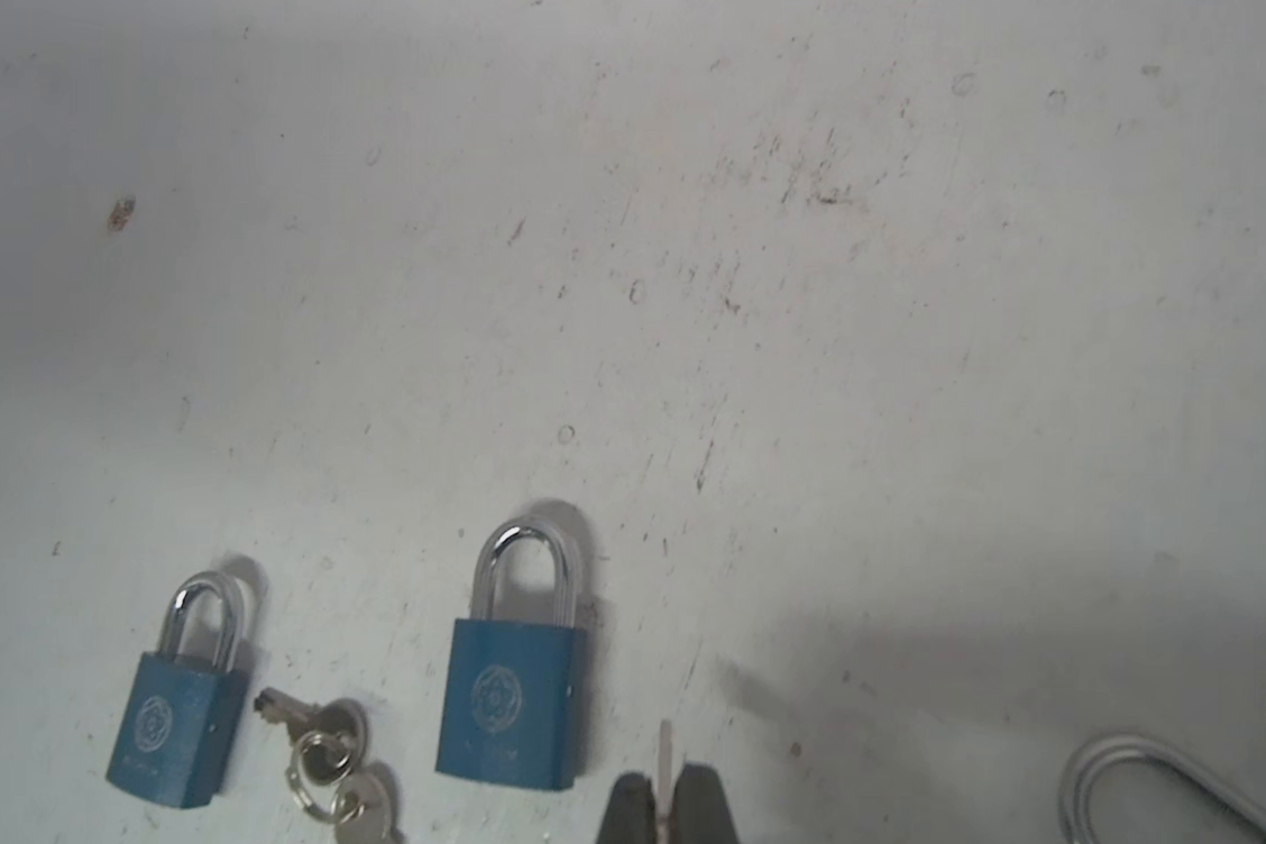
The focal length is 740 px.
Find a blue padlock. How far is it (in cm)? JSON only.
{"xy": [507, 736], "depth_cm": 12.4}
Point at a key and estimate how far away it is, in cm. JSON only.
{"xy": [365, 835], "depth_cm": 13.8}
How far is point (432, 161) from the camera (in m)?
0.18
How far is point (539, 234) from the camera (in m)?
0.16
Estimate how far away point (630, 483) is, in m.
0.14
